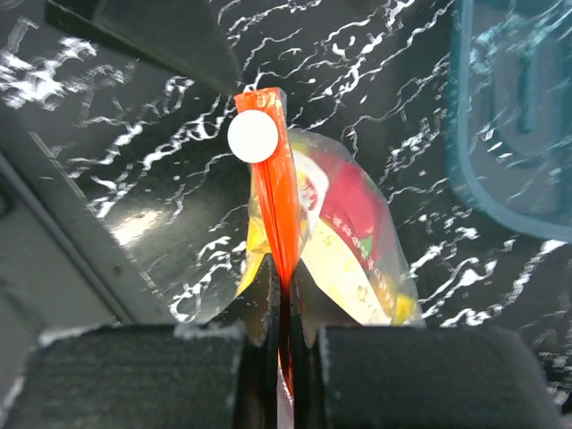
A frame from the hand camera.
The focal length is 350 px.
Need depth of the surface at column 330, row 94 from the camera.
It's roughly 37.6cm from the lens.
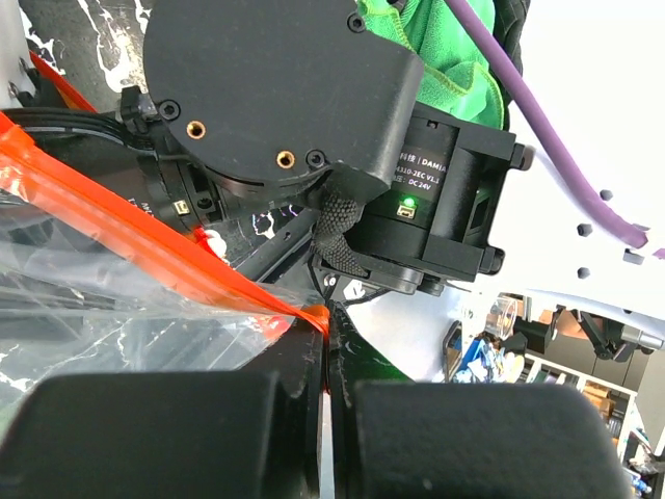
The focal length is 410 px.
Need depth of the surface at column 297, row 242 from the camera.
It's roughly 43.9cm from the lens.
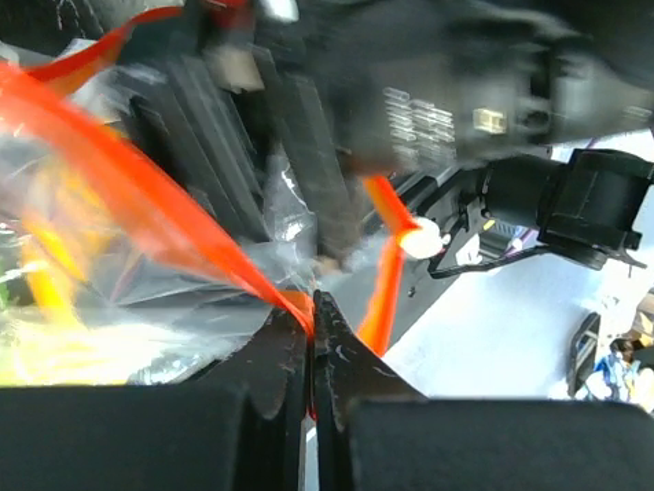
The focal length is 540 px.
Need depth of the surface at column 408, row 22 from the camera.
It's roughly 13.0cm from the lens.
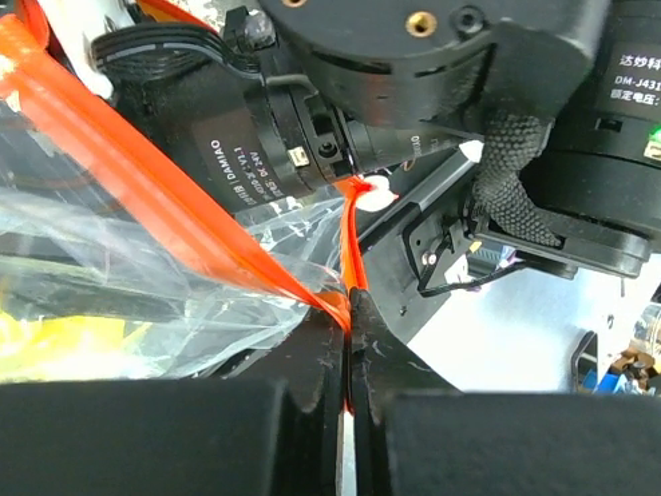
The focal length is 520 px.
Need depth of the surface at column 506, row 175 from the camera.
It's roughly 14.1cm from the lens.
